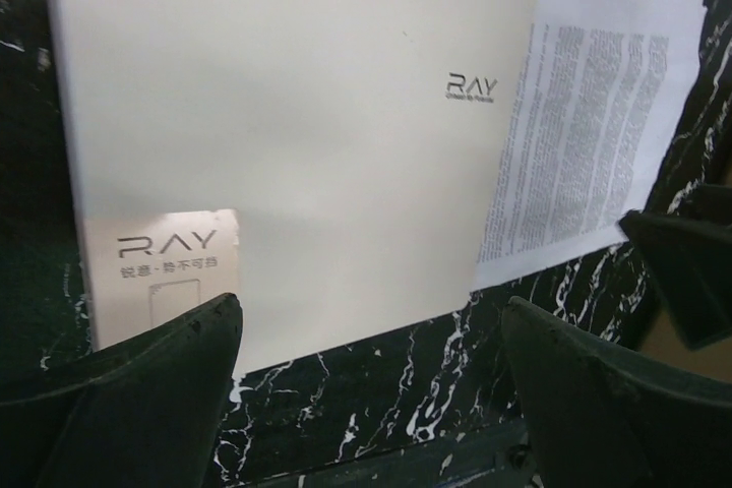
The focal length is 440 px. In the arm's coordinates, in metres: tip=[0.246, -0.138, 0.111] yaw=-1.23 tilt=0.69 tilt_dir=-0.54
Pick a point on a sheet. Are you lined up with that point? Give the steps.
Sheet: pixel (611, 66)
Spot straight below the gripper: (272, 214)
Gap right in the image: about 0.264 m
Gap up in the image: about 0.060 m
Image right, in the arm's axes = (cos(yaw), sin(yaw)) = (cos(-1.23), sin(-1.23)) = (0.334, -0.942)
Image up, in the arm's axes = (-sin(yaw), cos(yaw)) = (0.942, 0.334)
Move = gap right * image right + gap up * image up = 0.264 * (0.334, -0.942) + 0.060 * (0.942, 0.334) = (0.145, -0.229) m
Goal = tip + move = (0.246, -0.138) + (0.145, -0.229) = (0.391, -0.367) m
Distance to move = sqrt(0.145^2 + (-0.229)^2) = 0.271 m
Lined up (within 0.02 m)? 0.271 >= 0.02, so no
